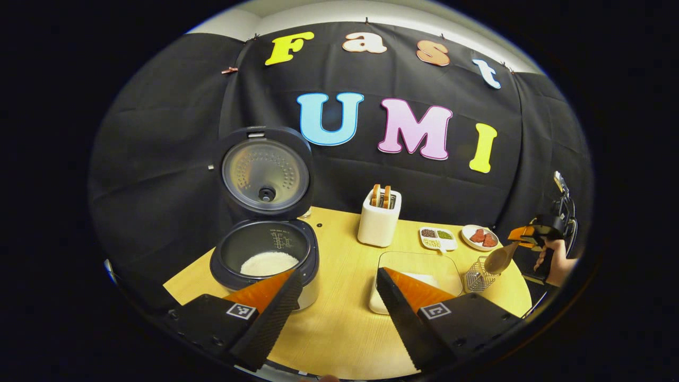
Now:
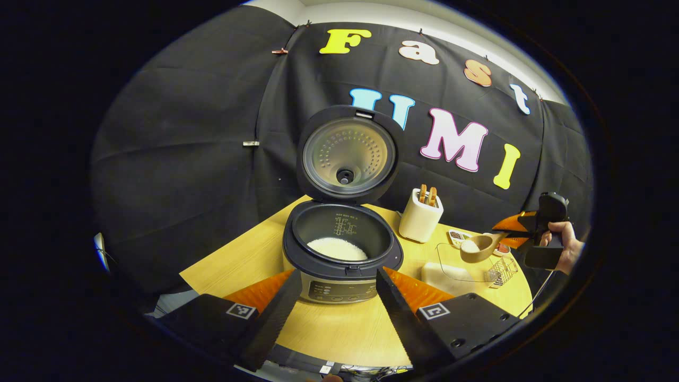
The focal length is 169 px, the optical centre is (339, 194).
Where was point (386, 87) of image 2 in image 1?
[333, 87]
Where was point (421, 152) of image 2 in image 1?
[379, 148]
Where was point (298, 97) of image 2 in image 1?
[250, 113]
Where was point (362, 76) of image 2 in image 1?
[307, 80]
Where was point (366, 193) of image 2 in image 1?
[294, 207]
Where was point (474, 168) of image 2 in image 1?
[443, 156]
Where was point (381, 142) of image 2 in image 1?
[289, 158]
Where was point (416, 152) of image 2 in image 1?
[374, 149]
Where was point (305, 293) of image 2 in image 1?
hidden
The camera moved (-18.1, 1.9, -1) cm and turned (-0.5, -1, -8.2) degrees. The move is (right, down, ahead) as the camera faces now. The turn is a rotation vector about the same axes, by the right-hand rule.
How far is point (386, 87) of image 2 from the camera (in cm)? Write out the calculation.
Match in image 1: (333, 87)
Lens distortion: too large to triangulate
Depth: about 68.6 cm
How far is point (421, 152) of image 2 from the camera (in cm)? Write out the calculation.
Match in image 1: (379, 148)
Lens distortion: too large to triangulate
Depth: about 75.8 cm
